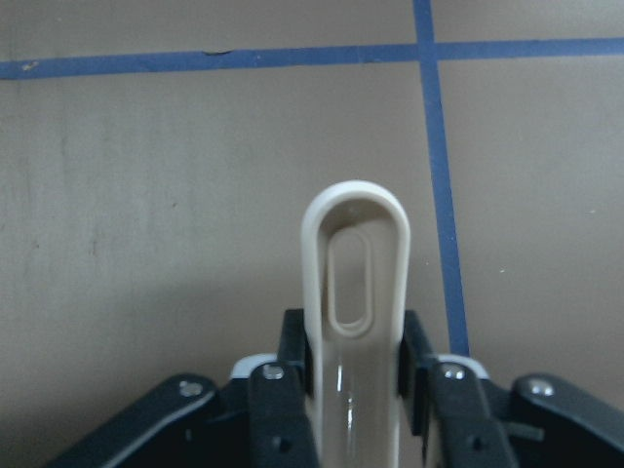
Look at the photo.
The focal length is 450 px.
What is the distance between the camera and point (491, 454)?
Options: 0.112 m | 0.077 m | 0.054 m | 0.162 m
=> 0.077 m
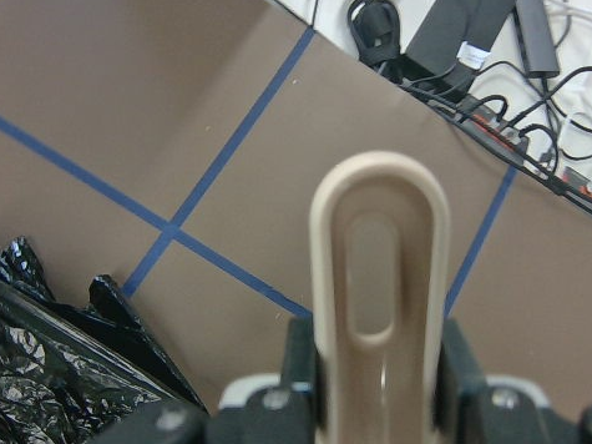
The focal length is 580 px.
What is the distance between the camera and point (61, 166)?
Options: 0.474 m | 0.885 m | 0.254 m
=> 0.474 m
